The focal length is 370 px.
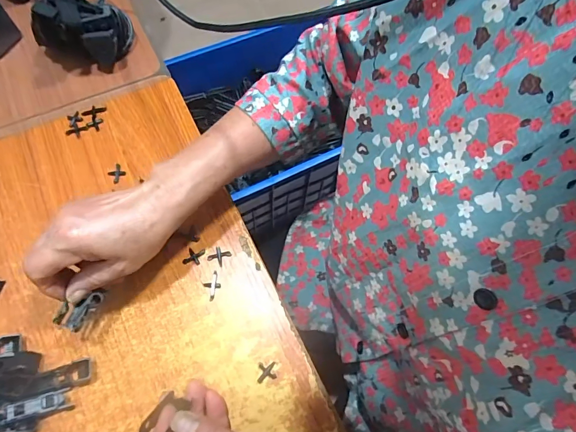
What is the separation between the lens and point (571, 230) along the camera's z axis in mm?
176

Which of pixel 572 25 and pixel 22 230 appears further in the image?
pixel 22 230

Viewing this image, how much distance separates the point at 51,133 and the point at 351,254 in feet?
1.25

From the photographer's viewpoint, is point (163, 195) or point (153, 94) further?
point (153, 94)

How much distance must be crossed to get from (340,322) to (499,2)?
319mm

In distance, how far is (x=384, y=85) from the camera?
9.83 inches

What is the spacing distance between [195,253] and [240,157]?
116mm

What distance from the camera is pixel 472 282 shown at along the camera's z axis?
21.6 centimetres

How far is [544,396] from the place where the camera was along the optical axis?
189 millimetres

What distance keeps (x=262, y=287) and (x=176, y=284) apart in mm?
87

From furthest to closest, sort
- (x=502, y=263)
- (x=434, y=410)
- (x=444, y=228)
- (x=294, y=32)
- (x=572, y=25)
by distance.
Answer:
1. (x=294, y=32)
2. (x=434, y=410)
3. (x=444, y=228)
4. (x=502, y=263)
5. (x=572, y=25)

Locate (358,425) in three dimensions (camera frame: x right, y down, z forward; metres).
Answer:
(0.082, 0.242, 0.425)

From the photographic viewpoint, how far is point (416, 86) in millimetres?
237

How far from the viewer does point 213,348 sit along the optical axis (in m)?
0.35

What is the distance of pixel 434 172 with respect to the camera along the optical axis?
0.23 m

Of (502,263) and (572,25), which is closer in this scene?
(572,25)

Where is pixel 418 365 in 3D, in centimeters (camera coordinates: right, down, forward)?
(10.1, 11.6, 28.5)

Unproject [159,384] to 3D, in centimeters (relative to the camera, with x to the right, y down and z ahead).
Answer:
(-11.8, 15.4, 33.6)

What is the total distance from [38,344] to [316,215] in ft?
1.10

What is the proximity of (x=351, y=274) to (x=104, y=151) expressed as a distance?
31.8 centimetres

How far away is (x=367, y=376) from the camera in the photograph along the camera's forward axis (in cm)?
35.7

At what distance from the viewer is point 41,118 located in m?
0.45

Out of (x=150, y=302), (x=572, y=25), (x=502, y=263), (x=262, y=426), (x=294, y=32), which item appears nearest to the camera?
(x=572, y=25)
